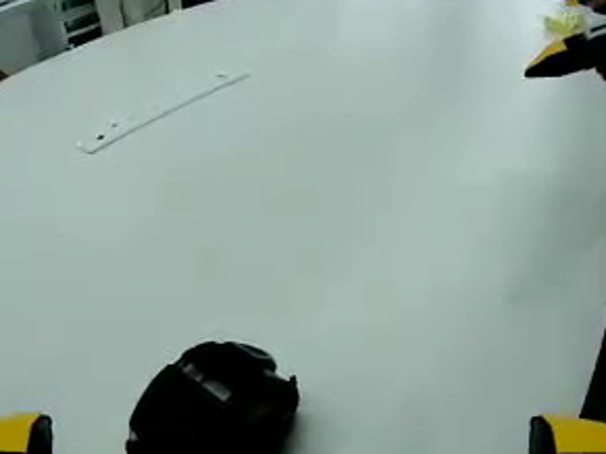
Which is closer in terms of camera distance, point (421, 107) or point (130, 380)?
point (130, 380)

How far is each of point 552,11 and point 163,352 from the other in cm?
160.6

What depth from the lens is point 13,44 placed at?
994 mm

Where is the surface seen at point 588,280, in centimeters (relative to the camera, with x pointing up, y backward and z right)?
(-4.6, -31.6, 24.3)

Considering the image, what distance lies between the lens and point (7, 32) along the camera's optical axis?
38.37 inches

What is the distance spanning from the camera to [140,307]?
1.046ft

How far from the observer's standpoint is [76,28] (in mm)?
2648

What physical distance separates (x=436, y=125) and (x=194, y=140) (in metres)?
0.299

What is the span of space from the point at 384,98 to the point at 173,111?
29.6 cm

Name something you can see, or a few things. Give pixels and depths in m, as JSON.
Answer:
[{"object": "tape measure", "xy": [209, 425], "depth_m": 0.169}]

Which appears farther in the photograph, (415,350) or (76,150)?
(76,150)

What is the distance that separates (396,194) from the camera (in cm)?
41.5

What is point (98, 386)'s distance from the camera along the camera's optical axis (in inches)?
10.39

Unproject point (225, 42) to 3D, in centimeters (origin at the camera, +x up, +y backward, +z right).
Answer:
(38.0, -84.3, -16.1)

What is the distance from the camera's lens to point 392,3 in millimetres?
1129

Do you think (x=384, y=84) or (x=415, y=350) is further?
(x=384, y=84)

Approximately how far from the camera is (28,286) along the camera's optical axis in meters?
0.335

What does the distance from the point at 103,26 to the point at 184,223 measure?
2.979 meters
